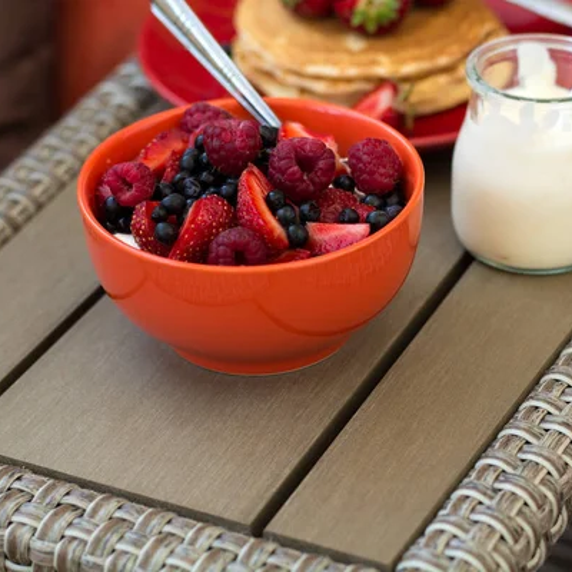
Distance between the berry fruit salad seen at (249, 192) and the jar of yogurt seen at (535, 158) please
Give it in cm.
13.3 cm

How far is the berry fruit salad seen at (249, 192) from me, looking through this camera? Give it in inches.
28.5 in

